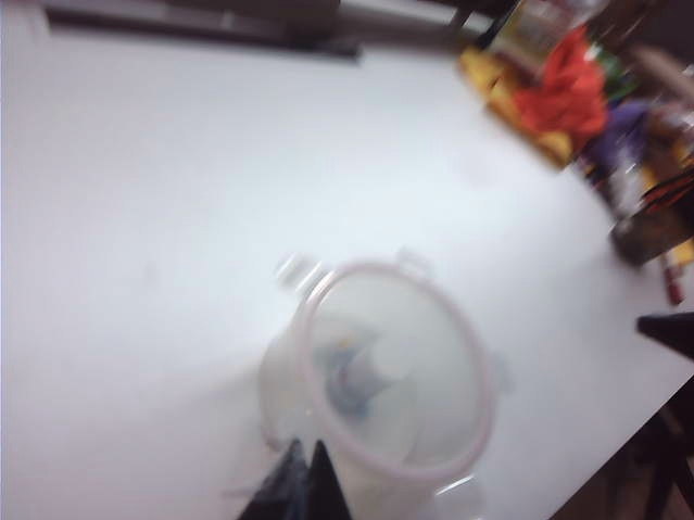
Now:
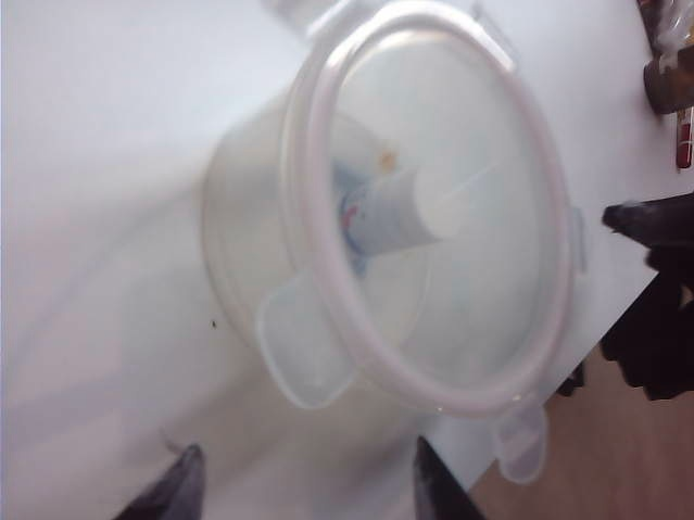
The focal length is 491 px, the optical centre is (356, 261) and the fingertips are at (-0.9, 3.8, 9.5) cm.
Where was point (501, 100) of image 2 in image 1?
[423, 296]
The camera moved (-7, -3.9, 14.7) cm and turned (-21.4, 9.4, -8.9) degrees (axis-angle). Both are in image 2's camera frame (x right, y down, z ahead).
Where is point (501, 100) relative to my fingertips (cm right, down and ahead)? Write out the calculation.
Same point in image 1: (423, 296)
Lens distortion: small
Without the rotation = (423, 296) rotated by (21.4, -9.4, 8.9) degrees = (351, 113)
Disparity in x = 351 - 501 = -150 px
Pixels from centre = 351 - 356 = -5 px
Depth = (focal length × move right - pixels from centre × move ahead) / disparity = (491 × (-7) - (-5) × 14.7) / (-150) = (-3437 - (-73.5)) / (-150) = -3363.5 / (-150) = 22.4 cm
Right of the camera = (x - centre x) × depth / focal length = (501 - 356) × 22.4 / 491 = 6.6 cm
Down from the camera = (y - centre y) × depth / focal length = (100 - 261) × 22.4 / 491 = -7.3 cm
Offset = (right, down, depth) - fingertips = (6.6, -7.3, 22.4) - (-0.9, 3.8, 9.5) = (7.5, -11.1, 12.9) cm
Between the fingers? no
